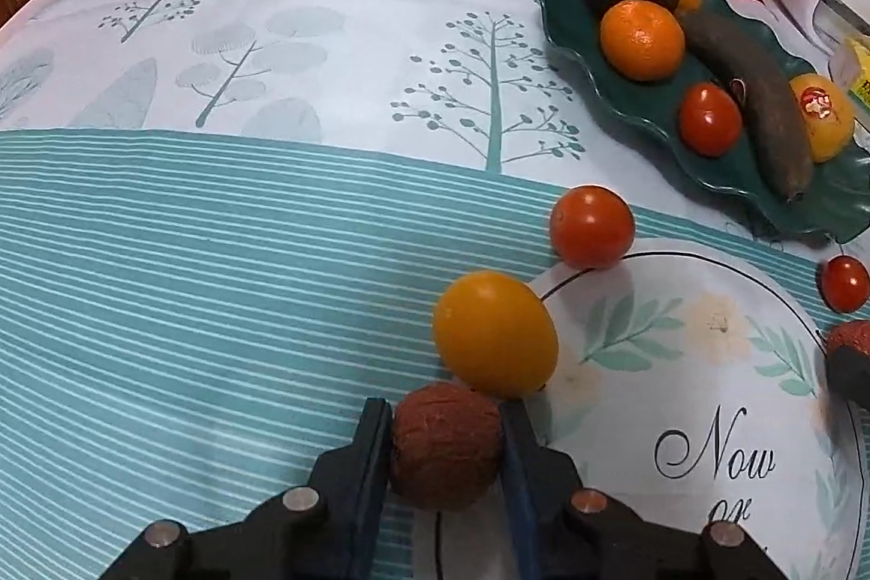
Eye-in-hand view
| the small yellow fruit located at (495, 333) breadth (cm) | 3.7 |
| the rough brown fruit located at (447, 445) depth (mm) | 103 |
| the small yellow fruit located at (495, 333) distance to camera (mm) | 114 |
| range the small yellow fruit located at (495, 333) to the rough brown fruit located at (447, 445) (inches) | 1.2 |
